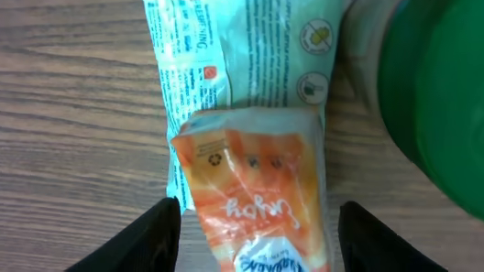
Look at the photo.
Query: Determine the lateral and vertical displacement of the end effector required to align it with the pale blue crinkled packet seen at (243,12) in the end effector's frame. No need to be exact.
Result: left by 7 mm, up by 57 mm
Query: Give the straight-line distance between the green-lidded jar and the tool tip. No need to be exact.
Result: around 71 mm
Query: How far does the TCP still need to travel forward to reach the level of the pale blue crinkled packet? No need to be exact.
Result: around 41 mm
